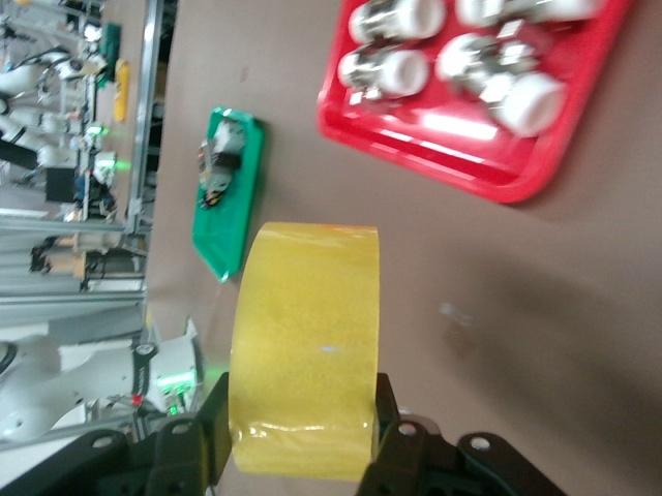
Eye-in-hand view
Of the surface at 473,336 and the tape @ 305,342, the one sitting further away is the surface at 473,336.
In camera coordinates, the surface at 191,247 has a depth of 109.9 cm.
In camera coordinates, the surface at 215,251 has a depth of 91.3 cm.
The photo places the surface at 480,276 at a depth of 35.6 cm.
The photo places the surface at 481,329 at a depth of 35.4 cm.
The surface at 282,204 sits 66.9 cm from the camera.
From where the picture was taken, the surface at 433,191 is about 40.3 cm away.
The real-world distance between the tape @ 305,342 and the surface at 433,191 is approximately 30.2 cm.
